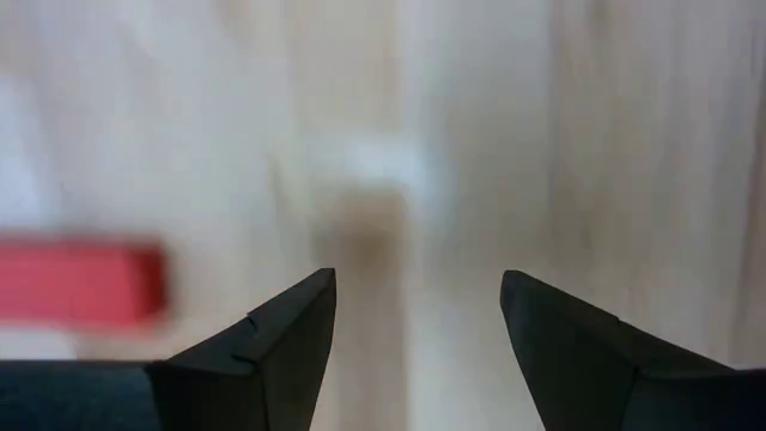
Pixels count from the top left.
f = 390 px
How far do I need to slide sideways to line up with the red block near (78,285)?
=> Left 11.2cm.
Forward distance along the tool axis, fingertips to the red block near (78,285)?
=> 1.5cm.
